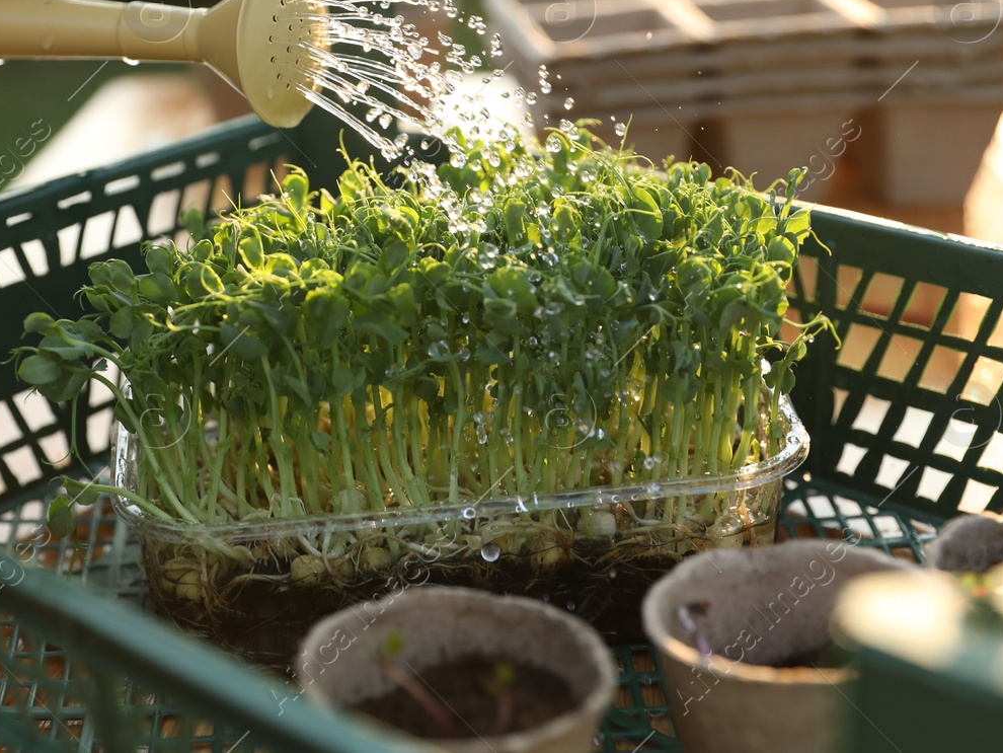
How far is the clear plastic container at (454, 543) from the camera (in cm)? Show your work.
Opposite edges: (143, 556), (809, 451)
Real span ≈ 18.1 cm
Span in pixels = √((809 − 143)² + (556 − 451)²) = 674 px
Focal length ≈ 4890 px
Depth = focal length × real span ÷ span in pixels = 4890 × 18.1 ÷ 674 = 131.3 cm
